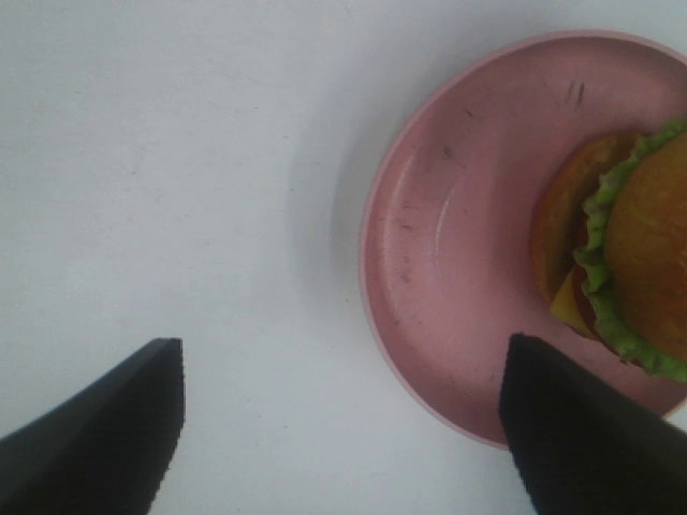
<question>Were the photo reflected across its vertical midline, where would the pink plate at <449, 290> end up, right or left?</question>
<answer>left</answer>
<question>Is the burger less or more of a hazard to an arm working on the left side of the view than to one on the right?</question>
<answer>less</answer>
